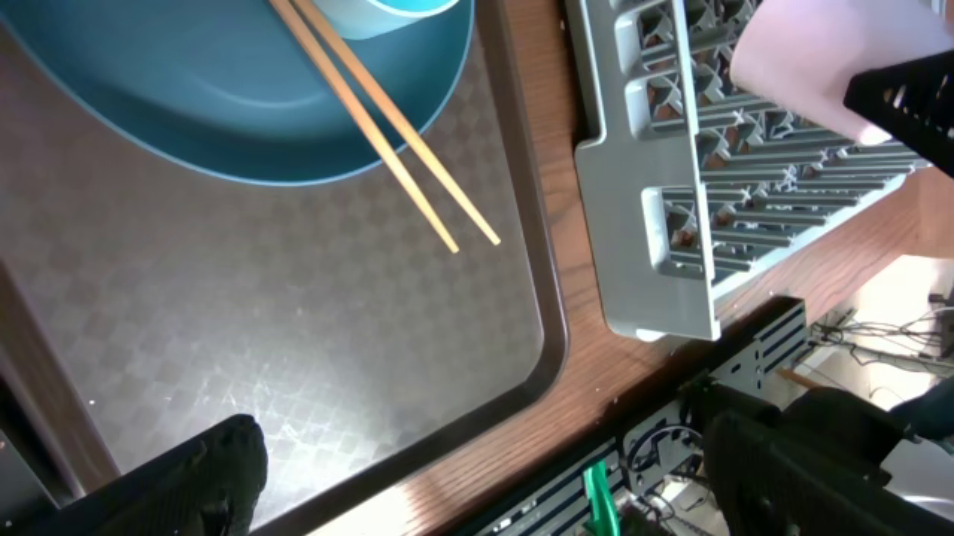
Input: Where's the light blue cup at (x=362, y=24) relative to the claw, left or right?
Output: left
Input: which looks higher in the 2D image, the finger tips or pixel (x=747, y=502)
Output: the finger tips
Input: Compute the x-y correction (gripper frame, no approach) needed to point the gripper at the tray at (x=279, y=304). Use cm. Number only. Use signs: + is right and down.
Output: [-11.4, 6.7]
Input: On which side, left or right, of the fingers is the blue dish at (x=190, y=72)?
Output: left
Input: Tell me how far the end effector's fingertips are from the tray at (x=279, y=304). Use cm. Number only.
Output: 21.3
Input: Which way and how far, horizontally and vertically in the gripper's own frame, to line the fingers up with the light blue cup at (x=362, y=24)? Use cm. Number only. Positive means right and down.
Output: [-5.6, -7.6]
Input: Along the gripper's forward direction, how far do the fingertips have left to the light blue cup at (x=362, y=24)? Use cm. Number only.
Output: 18.9
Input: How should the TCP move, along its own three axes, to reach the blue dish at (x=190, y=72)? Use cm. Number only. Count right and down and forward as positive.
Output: [-14.3, -5.5, 18.4]
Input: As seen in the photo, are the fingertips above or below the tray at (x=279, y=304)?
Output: below
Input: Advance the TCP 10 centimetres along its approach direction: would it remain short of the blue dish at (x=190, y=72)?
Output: yes
